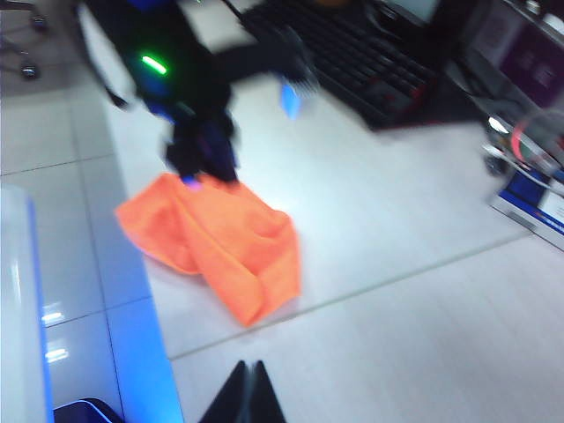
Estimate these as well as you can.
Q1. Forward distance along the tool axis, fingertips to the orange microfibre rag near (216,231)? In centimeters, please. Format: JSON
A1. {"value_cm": 30.1}

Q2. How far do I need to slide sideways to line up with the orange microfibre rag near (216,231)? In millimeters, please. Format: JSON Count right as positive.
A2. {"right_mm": -76}

